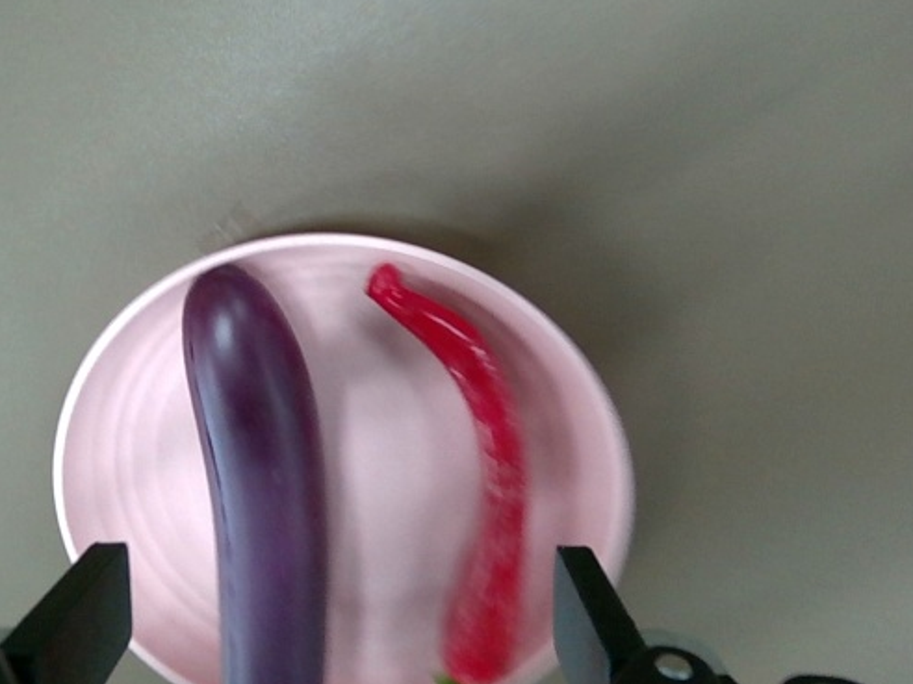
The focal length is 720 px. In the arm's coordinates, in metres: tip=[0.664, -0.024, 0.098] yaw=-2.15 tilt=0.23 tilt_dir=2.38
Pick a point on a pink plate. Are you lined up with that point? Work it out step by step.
Pink plate: pixel (340, 469)
Going straight down, the gripper lands at: (371, 378)
Offset right in the picture ≈ -0.012 m
Offset up in the picture ≈ -0.037 m
Picture right, in the arm's axes = (cos(yaw), sin(yaw)) = (cos(-2.15), sin(-2.15)) = (-0.547, -0.837)
Picture up, in the arm's axes = (-sin(yaw), cos(yaw)) = (0.837, -0.547)
Move = offset right * picture right + offset up * picture up = -0.012 * (-0.547, -0.837) + (-0.037) * (0.837, -0.547) = (-0.024, 0.030) m
Target = tip + move = (0.664, -0.024) + (-0.024, 0.030) = (0.640, 0.006) m
Distance to move = sqrt((-0.024)^2 + 0.030^2) = 0.038 m
Lined up (within 0.02 m)? 0.038 >= 0.02, so no
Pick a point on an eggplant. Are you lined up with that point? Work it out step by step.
Eggplant: pixel (258, 477)
Going straight down, the gripper lands at: (371, 378)
Offset right in the picture ≈ -0.034 m
Offset up in the picture ≈ -0.019 m
Picture right, in the arm's axes = (cos(yaw), sin(yaw)) = (cos(-2.15), sin(-2.15)) = (-0.547, -0.837)
Picture up, in the arm's axes = (-sin(yaw), cos(yaw)) = (0.837, -0.547)
Move = offset right * picture right + offset up * picture up = -0.034 * (-0.547, -0.837) + (-0.019) * (0.837, -0.547) = (0.003, 0.039) m
Target = tip + move = (0.664, -0.024) + (0.003, 0.039) = (0.667, 0.015) m
Distance to move = sqrt(0.003^2 + 0.039^2) = 0.039 m
Lined up (within 0.02 m)? 0.039 >= 0.02, so no
